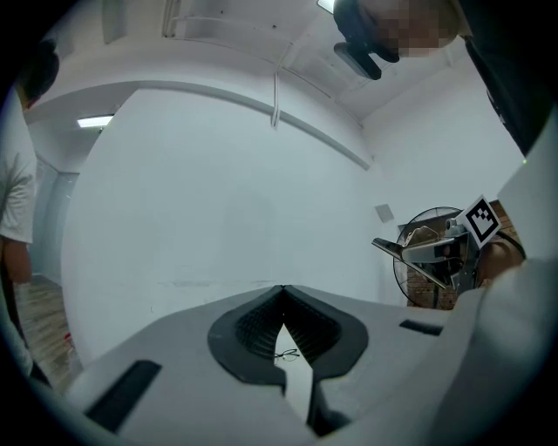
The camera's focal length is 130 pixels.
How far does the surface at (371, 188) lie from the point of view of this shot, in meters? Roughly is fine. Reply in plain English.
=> The surface at (371, 188) lies at roughly 1.28m from the camera.
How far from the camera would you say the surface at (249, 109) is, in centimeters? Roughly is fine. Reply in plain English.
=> Seen from the camera, the surface at (249, 109) lies at a depth of 72cm.
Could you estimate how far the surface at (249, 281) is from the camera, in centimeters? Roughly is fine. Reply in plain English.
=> The range from the camera to the surface at (249, 281) is 53cm.
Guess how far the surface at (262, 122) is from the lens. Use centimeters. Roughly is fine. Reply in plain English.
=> The surface at (262, 122) lies at roughly 75cm from the camera.
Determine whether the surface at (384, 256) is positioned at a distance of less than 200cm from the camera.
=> Yes
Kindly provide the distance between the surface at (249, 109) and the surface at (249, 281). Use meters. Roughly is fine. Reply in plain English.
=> The distance separating the surface at (249, 109) and the surface at (249, 281) is roughly 1.05m.
